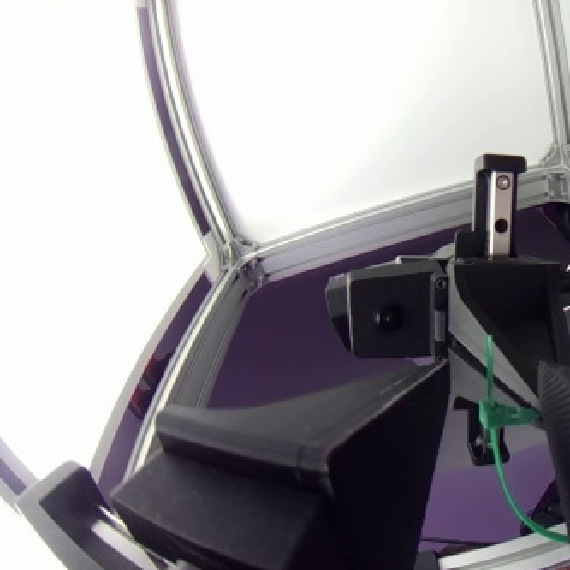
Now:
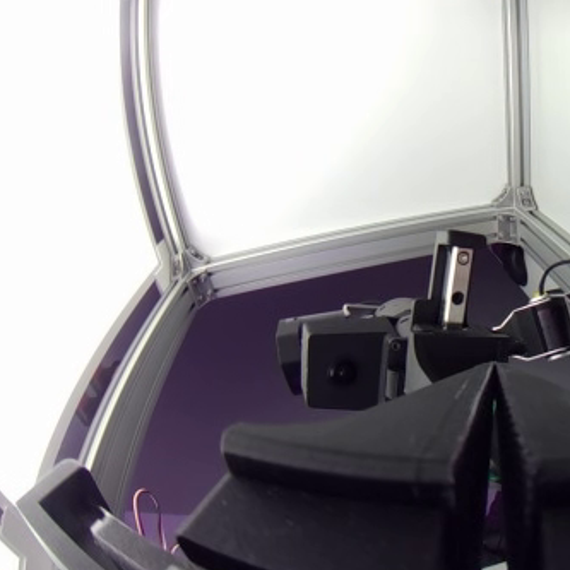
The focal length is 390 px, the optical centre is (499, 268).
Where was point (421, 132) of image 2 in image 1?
[462, 98]
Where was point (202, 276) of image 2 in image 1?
[253, 262]
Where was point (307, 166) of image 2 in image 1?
[349, 143]
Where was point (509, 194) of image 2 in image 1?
[556, 152]
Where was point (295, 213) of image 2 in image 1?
[342, 190]
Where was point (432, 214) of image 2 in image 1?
hidden
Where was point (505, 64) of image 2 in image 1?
[538, 23]
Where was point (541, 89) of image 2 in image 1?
out of view
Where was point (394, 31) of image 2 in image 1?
[421, 2]
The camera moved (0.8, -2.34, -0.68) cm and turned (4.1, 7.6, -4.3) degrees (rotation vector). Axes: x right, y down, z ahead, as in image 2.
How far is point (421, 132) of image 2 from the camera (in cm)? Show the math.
In image 1: (462, 98)
Lens distortion: too large to triangulate
Estimated depth ≈ 73.0 cm
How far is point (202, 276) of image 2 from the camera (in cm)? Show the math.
In image 1: (253, 262)
Lens distortion: too large to triangulate
Estimated depth ≈ 64.0 cm
